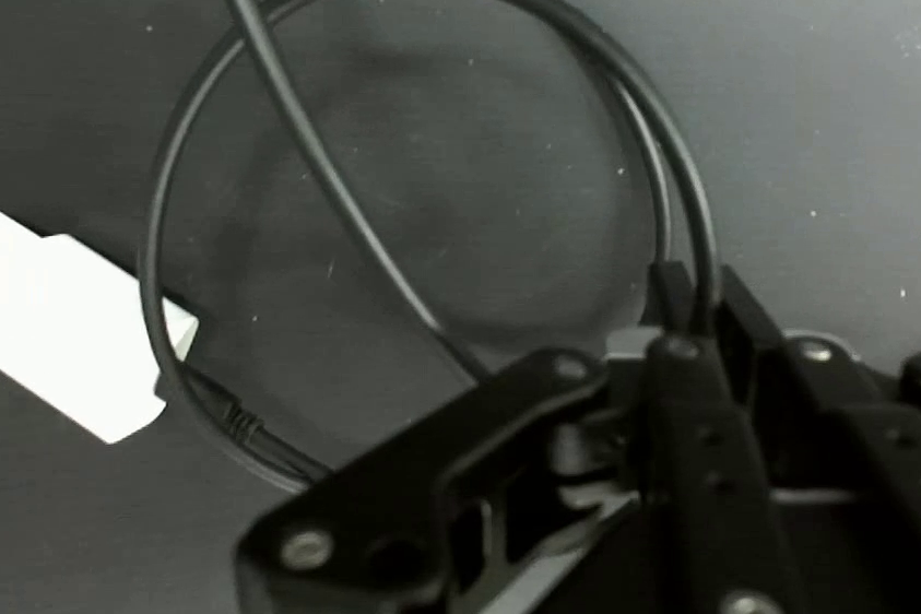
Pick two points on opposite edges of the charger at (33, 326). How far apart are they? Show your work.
Physical size: about 4.6 cm
Edges: (3, 371), (88, 247)
Size in pixels = sqrt((88 - 3)^2 + (371 - 247)^2) = 150 px
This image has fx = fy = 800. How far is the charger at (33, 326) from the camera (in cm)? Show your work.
Depth = focal length * physical size / size in pixels = 800 * 4.6 / 150 = 24.5 cm
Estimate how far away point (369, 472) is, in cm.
9.6
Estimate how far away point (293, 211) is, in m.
0.241
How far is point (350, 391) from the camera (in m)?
0.258
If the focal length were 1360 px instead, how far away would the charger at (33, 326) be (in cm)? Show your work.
Depth = focal length * physical size / size in pixels = 1360 * 4.6 / 150 = 41.7 cm
